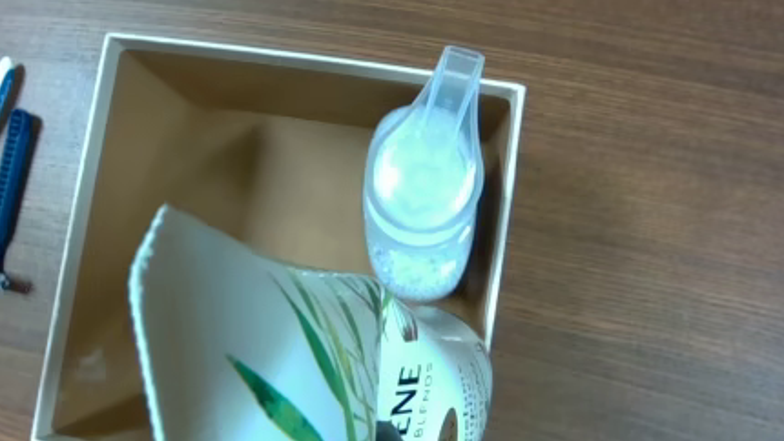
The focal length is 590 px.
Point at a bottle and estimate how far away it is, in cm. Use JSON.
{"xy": [425, 168], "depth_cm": 18.1}
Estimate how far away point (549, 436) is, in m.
0.33
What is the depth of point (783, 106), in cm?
32.2
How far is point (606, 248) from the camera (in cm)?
32.9
